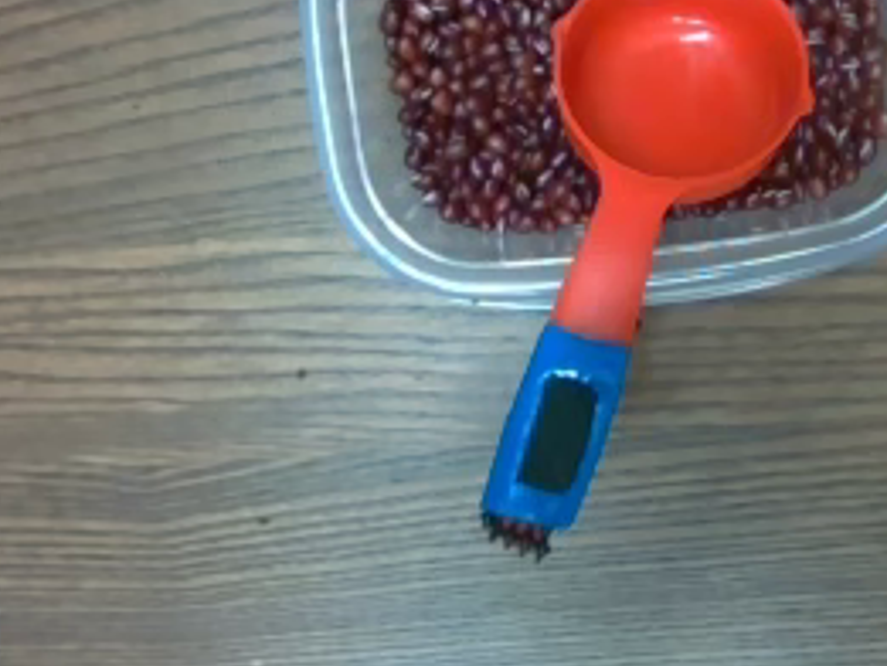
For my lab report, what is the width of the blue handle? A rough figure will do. 22mm, roughly.
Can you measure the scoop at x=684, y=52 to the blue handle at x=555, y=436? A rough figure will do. It's about 104mm.
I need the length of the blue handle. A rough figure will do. About 44mm, I think.
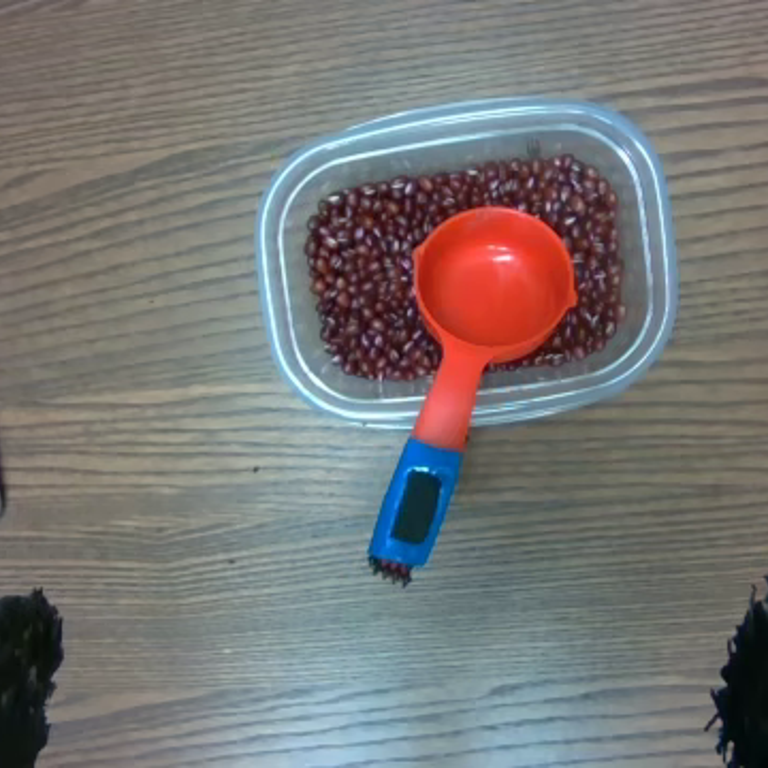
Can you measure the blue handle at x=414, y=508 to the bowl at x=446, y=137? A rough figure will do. It's about 142mm.
